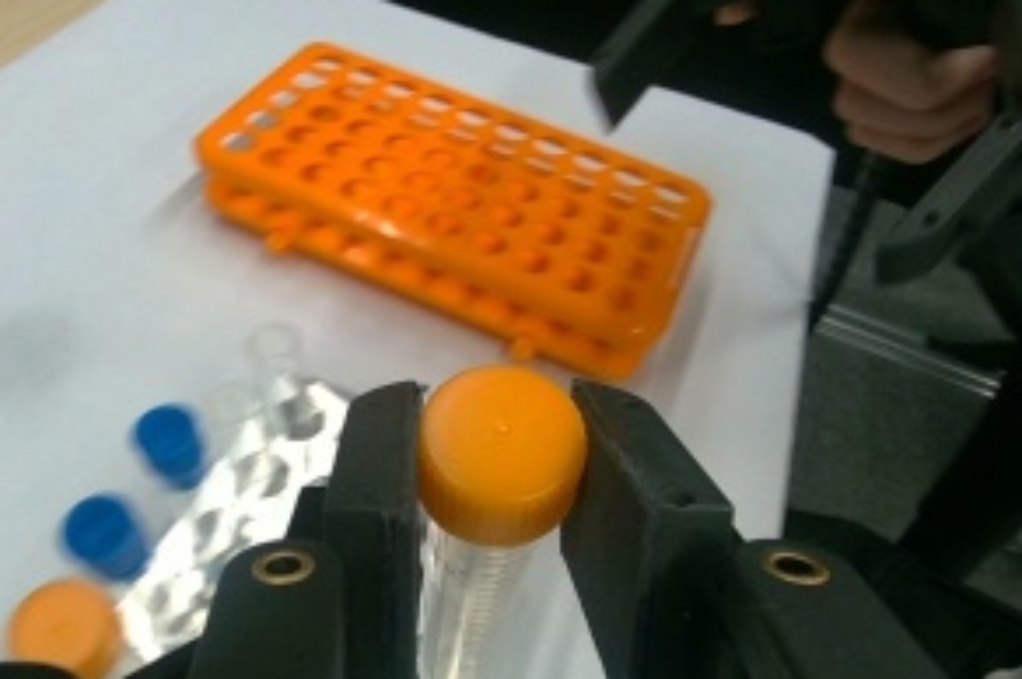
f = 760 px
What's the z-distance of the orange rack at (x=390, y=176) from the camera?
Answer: 37.2 centimetres or so.
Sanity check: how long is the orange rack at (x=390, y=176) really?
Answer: around 23.8 centimetres
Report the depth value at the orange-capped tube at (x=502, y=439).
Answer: I'd estimate 9.4 centimetres.
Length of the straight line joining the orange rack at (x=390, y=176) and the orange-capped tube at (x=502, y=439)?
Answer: It comes to 30.1 centimetres.
